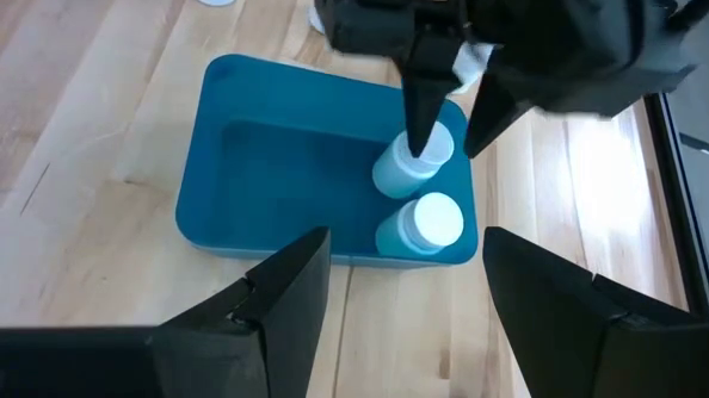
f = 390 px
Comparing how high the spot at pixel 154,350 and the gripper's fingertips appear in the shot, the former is lower.
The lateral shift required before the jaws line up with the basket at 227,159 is 12.5 centimetres to the left.
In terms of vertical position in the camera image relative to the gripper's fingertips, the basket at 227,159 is further up.
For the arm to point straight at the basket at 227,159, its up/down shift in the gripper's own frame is 3.1 centimetres down.
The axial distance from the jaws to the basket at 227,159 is 18.3 centimetres.
